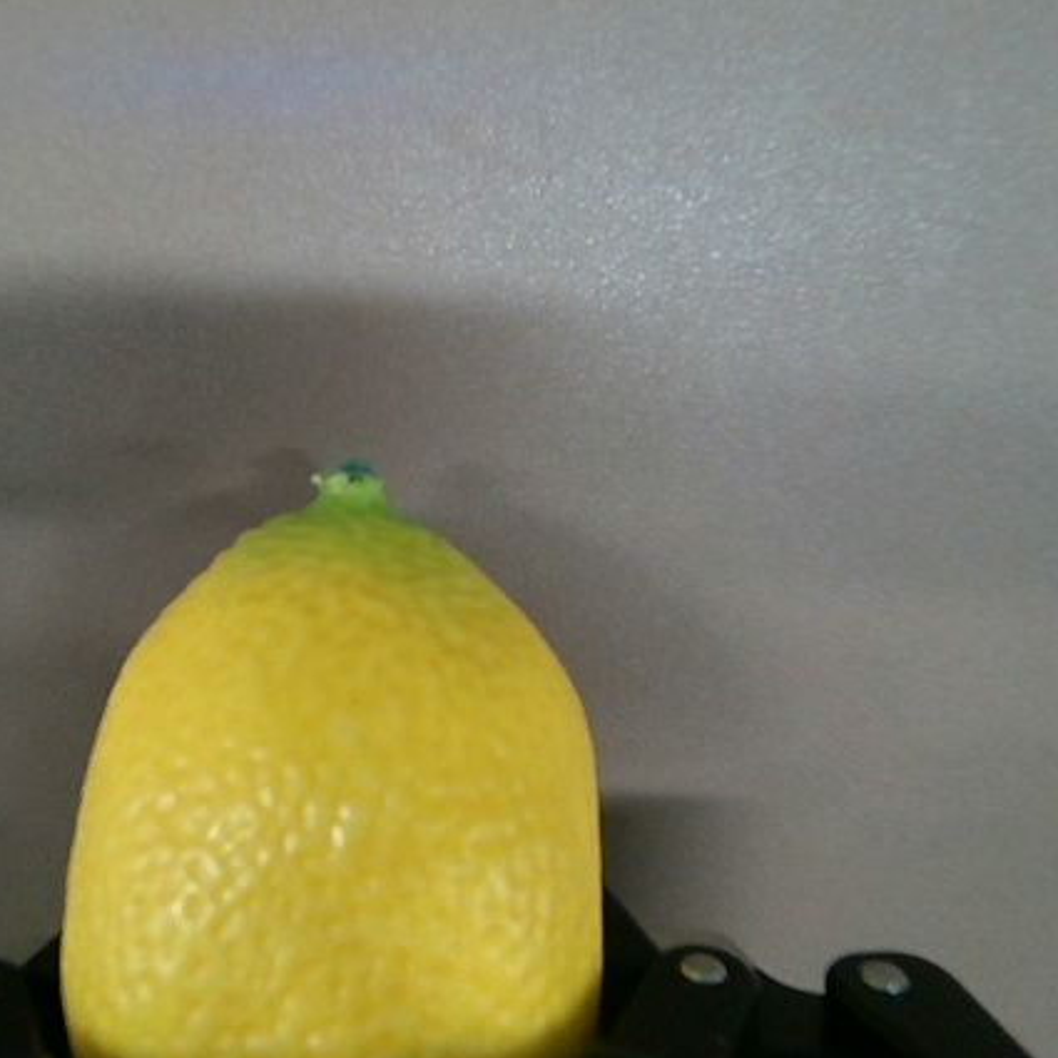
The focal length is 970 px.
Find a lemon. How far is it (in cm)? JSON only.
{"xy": [334, 880], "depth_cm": 9.1}
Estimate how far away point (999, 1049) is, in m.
0.091
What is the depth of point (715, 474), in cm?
14.2
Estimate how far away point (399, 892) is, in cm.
9.1
